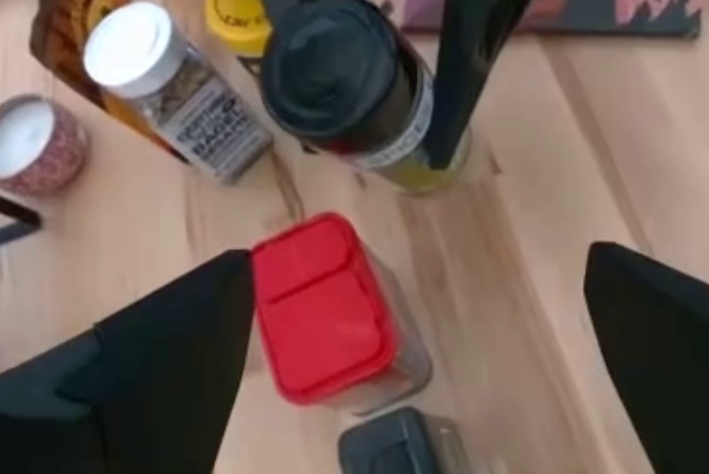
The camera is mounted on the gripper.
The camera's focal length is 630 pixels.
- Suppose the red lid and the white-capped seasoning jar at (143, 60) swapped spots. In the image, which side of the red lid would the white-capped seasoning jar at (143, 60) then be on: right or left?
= right
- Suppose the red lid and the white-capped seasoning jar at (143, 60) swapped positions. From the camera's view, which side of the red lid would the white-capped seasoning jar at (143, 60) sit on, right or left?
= right
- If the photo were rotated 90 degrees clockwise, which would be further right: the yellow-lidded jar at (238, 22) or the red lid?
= the yellow-lidded jar
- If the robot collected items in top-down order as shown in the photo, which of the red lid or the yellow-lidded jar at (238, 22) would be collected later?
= the red lid
